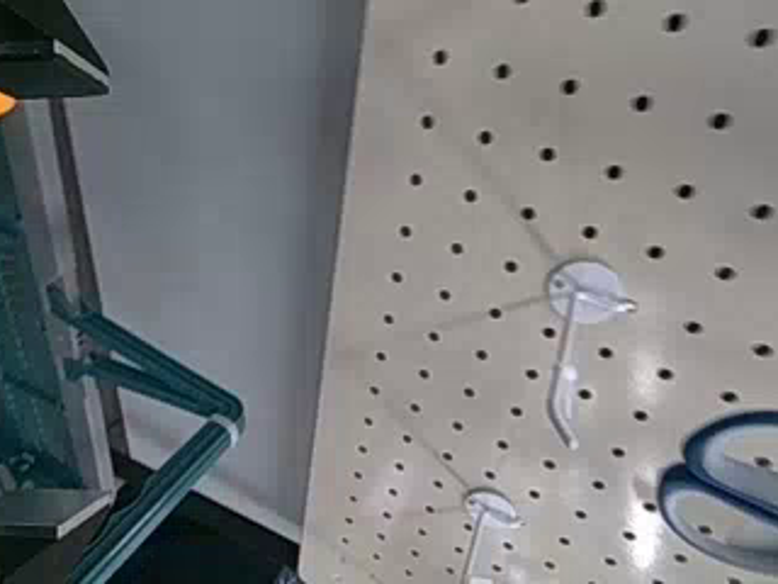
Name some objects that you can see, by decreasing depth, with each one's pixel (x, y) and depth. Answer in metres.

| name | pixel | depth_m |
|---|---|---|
| white pegboard hook | [489, 509] | 0.347 |
| white pegboard hook | [584, 290] | 0.252 |

